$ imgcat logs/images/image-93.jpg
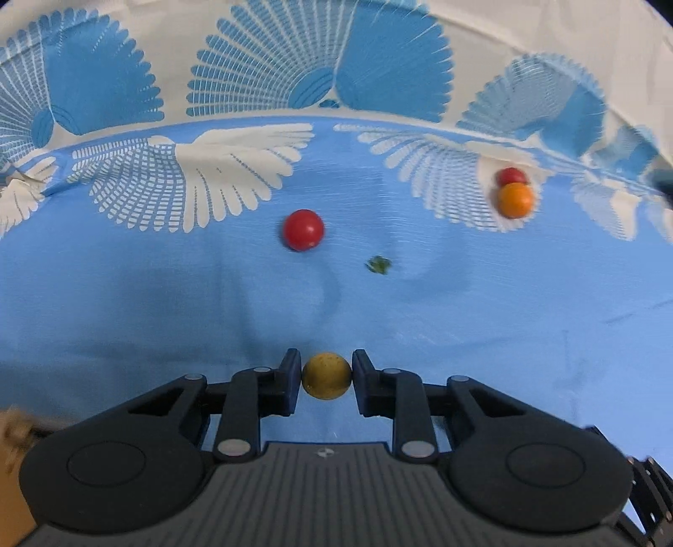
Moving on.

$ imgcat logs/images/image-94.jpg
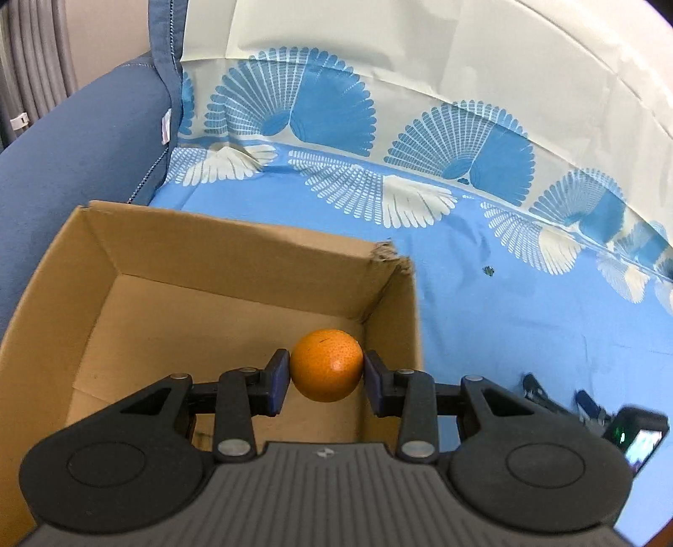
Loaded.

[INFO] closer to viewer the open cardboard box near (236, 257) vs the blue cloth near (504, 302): The open cardboard box.
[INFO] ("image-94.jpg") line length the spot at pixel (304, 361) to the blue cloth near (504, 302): 347 millimeters.
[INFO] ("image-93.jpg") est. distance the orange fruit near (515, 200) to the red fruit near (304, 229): 213 millimeters.
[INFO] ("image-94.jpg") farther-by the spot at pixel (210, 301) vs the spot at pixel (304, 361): 155 millimeters.
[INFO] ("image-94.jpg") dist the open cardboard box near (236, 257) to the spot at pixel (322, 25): 346 millimeters.
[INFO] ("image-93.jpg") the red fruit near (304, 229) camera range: 226 millimeters.
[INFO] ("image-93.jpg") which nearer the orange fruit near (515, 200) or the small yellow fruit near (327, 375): The small yellow fruit.
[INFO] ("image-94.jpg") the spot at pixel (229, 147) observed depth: 448 millimeters.
